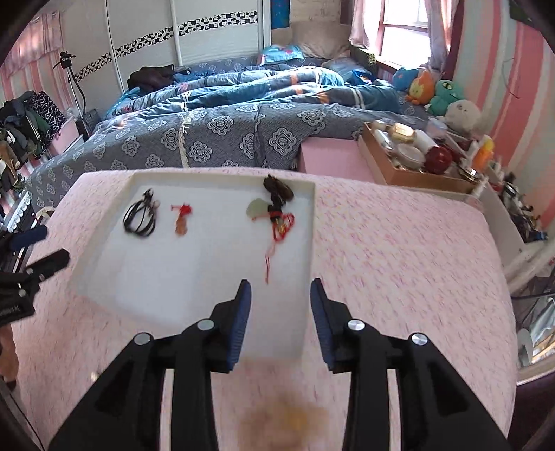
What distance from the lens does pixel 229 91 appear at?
3.386 feet

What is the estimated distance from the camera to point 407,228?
0.292 meters

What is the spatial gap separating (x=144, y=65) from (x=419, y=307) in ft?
10.256

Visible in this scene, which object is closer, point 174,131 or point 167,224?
point 167,224

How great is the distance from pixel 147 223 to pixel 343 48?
230.2cm

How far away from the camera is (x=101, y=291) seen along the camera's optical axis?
0.226m

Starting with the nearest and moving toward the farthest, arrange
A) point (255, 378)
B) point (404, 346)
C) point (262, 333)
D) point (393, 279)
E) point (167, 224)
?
point (404, 346) < point (255, 378) < point (262, 333) < point (393, 279) < point (167, 224)

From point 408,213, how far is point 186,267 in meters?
0.346

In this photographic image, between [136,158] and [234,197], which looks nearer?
[234,197]

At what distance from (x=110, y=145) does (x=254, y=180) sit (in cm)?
69.5

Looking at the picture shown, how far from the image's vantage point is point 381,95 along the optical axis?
2.309 feet

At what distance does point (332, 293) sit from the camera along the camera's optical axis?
23.8cm

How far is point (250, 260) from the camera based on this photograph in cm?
26.4

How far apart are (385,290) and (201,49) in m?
2.695

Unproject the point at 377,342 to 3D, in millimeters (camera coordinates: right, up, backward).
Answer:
(36, -43, -64)

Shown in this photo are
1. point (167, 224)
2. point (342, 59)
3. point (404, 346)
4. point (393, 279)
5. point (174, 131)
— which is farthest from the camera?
point (342, 59)

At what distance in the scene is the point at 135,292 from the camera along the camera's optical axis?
0.231m

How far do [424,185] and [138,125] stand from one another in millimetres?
955

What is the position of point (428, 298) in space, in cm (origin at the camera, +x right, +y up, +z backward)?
(20.0, -9.6, -22.2)

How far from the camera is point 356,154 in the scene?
1.856 ft

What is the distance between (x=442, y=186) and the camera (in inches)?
16.30

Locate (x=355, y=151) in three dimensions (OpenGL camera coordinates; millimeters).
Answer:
(228, 215, -576)
